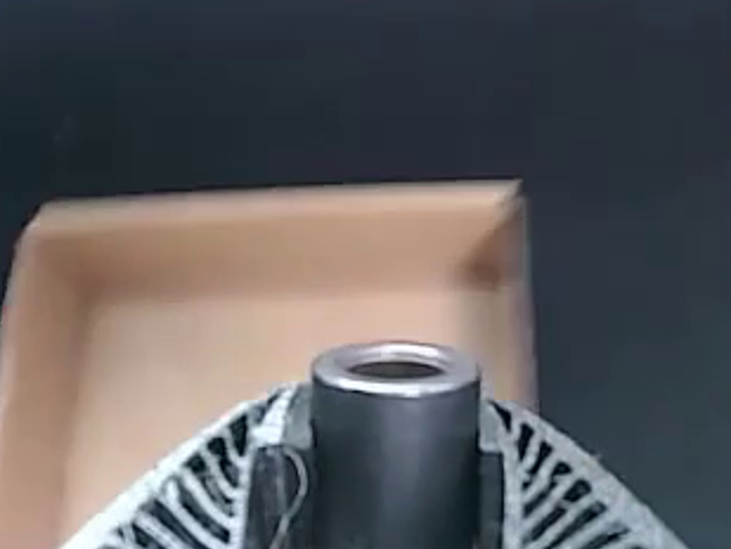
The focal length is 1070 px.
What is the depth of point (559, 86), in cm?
40.6
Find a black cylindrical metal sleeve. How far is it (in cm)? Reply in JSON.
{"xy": [396, 410], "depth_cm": 11.6}
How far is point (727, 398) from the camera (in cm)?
34.3
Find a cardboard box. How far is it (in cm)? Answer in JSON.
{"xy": [159, 313], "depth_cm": 38.6}
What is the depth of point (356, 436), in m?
0.118
